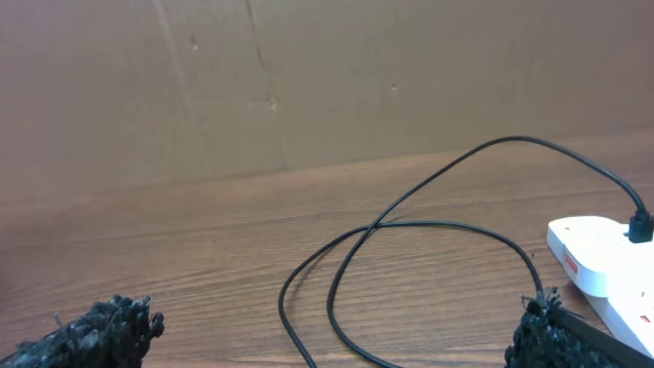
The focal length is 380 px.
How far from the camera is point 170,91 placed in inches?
24.60

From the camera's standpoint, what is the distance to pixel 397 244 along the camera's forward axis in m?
0.418

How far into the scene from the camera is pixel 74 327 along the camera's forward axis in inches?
2.89

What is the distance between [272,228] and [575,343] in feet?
1.450

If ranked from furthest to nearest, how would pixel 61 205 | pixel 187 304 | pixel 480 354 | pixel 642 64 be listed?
pixel 61 205 > pixel 642 64 > pixel 187 304 > pixel 480 354

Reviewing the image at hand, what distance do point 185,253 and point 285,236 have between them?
0.128 m

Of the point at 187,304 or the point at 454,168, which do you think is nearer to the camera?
the point at 187,304

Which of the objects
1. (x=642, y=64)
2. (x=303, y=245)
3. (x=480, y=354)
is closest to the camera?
(x=480, y=354)

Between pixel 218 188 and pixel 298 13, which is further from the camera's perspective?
pixel 218 188

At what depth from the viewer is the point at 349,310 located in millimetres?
344

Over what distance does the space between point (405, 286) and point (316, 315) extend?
0.087 metres

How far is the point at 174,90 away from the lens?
0.624m

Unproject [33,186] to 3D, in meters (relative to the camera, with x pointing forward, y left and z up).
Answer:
(0.739, 0.559, -0.006)

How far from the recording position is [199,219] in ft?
1.831

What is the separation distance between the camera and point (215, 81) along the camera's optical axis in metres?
0.610

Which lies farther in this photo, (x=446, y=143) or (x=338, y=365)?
(x=446, y=143)

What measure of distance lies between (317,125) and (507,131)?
0.984ft

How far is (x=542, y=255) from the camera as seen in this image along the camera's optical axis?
0.358 m

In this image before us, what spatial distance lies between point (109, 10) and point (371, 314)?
581mm

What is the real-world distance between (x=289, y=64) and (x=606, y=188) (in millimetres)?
453

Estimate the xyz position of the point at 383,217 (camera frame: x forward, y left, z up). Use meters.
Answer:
(0.470, -0.070, -0.041)

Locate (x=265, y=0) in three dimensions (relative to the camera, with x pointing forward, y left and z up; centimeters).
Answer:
(54.8, 8.8, 26.5)

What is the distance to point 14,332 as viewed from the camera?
0.410 metres
